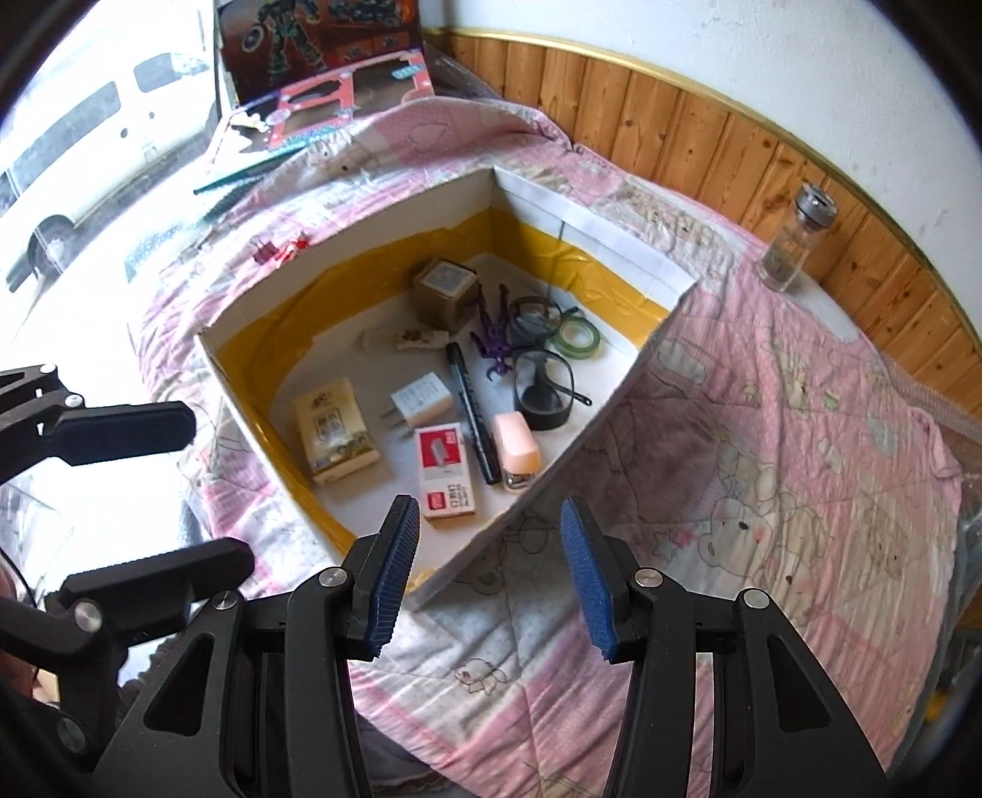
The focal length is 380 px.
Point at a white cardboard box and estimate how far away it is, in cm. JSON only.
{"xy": [288, 336], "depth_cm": 27.9}
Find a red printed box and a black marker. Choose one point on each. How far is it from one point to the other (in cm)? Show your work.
Red printed box: pixel (441, 453), depth ≈ 28.8 cm
Black marker: pixel (458, 367), depth ≈ 33.3 cm
Offset across the image ≈ 7.1 cm
Depth offset = 33.3 − 28.8 = 4.5 cm
Distance = √(offset across the image² + depth offset²) = √(7.1² + 4.5²) = 8.4 cm
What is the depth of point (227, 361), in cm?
23.8
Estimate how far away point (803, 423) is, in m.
0.338
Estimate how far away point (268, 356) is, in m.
0.275
